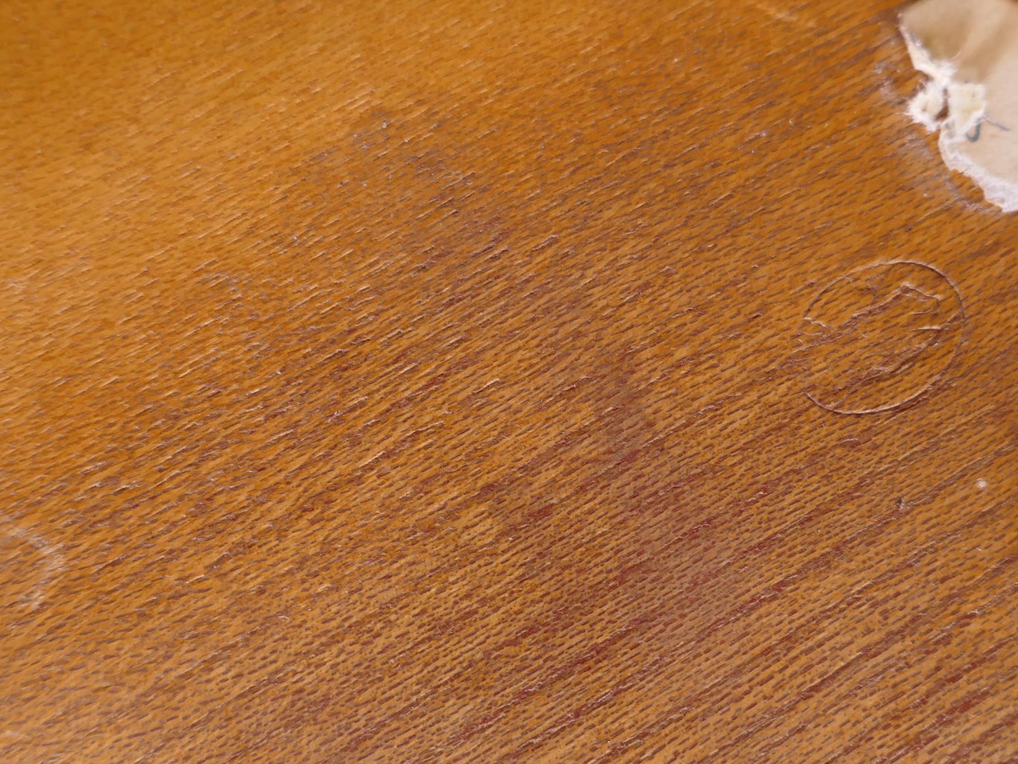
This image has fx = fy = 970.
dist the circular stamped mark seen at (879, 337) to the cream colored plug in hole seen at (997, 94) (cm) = 2
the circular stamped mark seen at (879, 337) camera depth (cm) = 8
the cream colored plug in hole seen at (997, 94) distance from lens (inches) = 3
